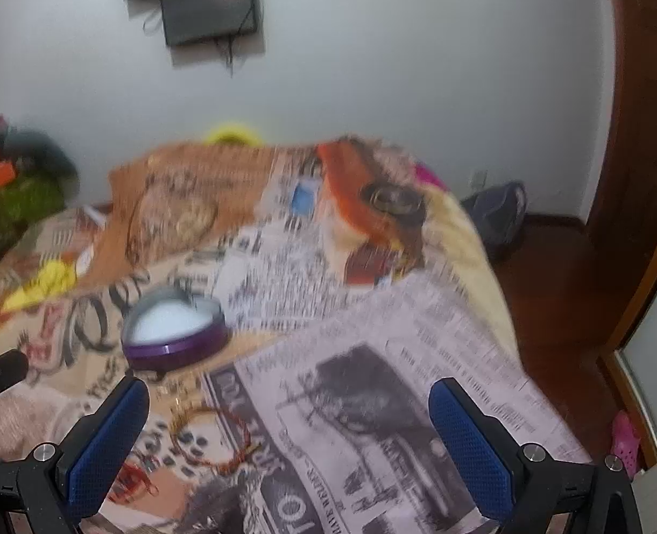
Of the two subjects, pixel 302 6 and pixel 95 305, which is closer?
pixel 95 305

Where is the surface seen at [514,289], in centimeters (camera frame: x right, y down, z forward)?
(83.7, 8.8, 132.4)

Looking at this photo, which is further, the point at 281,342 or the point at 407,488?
the point at 281,342

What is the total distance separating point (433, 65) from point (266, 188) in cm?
113.5

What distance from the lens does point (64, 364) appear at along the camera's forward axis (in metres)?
0.277

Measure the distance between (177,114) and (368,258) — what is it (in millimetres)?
1334

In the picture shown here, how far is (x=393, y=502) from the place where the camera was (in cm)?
15.9

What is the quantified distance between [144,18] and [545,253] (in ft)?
7.483

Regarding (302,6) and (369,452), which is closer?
(369,452)

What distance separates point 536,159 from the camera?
1.507m

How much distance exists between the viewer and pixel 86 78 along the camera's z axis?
3.560 feet

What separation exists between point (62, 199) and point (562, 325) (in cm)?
257.4

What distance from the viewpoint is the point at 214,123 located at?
134.2 cm

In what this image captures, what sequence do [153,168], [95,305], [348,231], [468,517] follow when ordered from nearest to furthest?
1. [468,517]
2. [95,305]
3. [348,231]
4. [153,168]

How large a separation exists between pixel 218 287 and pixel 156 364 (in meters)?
0.127

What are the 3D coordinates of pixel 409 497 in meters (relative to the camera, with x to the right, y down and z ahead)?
(0.054, 0.136, 0.161)

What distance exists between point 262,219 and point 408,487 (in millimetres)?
457

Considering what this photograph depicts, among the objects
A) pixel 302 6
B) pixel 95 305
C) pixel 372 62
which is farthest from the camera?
pixel 372 62

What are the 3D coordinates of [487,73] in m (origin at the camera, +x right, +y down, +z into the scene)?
(0.778, -0.911, 1.246)

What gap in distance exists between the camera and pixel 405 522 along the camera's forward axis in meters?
0.149

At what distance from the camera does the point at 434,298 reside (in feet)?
1.113

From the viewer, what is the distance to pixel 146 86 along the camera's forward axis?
1184 mm

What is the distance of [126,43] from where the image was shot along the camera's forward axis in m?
1.041
